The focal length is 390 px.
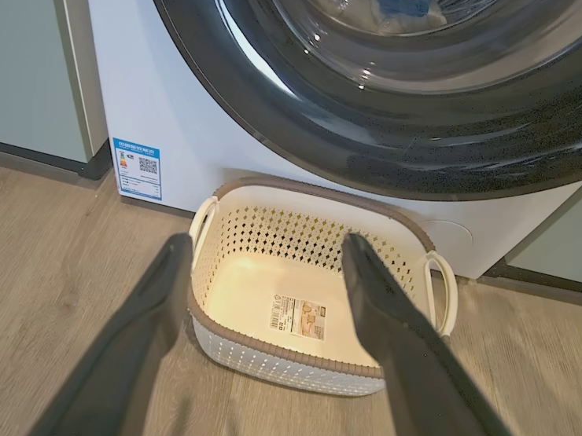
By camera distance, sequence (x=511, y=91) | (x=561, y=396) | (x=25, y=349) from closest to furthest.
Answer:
1. (x=511, y=91)
2. (x=25, y=349)
3. (x=561, y=396)

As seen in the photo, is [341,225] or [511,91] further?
[341,225]

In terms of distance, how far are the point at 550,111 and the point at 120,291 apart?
549 mm

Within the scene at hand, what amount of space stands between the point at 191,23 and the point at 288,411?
0.44 meters

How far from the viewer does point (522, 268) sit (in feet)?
2.00

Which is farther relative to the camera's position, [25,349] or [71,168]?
[71,168]

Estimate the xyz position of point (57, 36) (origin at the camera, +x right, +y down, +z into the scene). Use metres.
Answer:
(-0.261, -0.202, 0.396)

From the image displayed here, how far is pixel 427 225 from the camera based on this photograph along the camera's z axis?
552mm

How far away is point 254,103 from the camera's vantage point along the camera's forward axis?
1.273 feet

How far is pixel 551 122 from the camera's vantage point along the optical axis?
1.175 ft

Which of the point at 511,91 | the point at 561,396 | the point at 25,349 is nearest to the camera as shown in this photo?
the point at 511,91

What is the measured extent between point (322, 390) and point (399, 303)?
0.43 m

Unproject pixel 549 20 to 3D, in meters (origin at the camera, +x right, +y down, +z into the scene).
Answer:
(0.233, -0.179, 0.340)

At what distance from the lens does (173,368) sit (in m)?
0.48

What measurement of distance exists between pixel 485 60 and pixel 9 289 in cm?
64.4

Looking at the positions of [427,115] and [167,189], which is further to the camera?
[167,189]

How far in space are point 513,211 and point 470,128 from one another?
188 millimetres

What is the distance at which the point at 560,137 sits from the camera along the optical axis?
1.179 ft

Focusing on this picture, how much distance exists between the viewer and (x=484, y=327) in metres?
0.61

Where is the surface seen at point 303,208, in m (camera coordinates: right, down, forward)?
(0.016, -0.013, 0.537)

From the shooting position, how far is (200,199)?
580 mm

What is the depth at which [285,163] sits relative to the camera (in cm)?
49.5

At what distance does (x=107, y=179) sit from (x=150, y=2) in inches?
14.93
